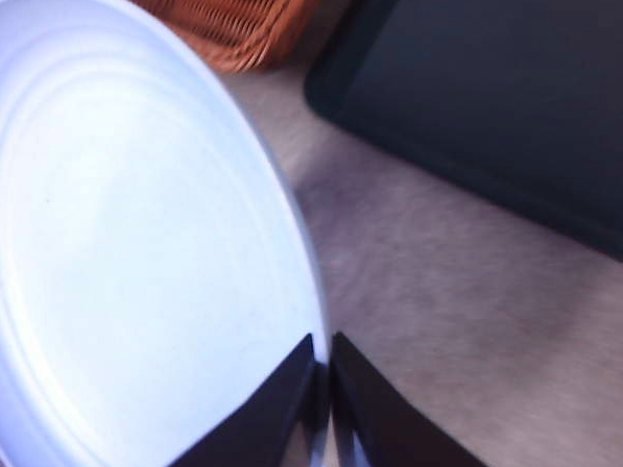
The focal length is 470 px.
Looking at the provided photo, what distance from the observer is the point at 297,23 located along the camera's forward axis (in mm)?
328

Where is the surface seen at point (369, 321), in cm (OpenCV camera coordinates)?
(3.7, 5.6, 29.5)

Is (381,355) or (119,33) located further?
(381,355)

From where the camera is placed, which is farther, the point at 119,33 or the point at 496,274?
the point at 496,274

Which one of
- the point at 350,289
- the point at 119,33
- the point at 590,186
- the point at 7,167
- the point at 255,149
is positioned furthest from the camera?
the point at 350,289

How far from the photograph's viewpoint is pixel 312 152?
339mm

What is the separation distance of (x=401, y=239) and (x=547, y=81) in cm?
13.0

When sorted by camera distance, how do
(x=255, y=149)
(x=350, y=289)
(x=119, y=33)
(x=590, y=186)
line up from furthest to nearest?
(x=350, y=289) > (x=590, y=186) > (x=119, y=33) > (x=255, y=149)

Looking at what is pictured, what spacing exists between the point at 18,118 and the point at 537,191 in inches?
10.13

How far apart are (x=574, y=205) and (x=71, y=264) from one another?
25.4 cm

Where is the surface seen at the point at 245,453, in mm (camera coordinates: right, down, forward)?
(-10, 32, 70)

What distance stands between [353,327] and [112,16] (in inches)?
8.72

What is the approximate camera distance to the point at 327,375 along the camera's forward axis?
0.342ft

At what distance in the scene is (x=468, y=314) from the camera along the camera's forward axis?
0.900 ft

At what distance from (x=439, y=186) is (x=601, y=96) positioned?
4.08 inches

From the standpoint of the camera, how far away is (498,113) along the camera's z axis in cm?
29.2

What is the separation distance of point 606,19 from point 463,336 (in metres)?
0.209

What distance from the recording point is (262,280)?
0.136 meters

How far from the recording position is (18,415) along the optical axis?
0.197 metres

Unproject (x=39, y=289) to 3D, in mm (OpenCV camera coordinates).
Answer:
(-110, 23, 195)

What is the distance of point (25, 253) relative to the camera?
0.193 m

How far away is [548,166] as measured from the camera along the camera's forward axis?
273 mm
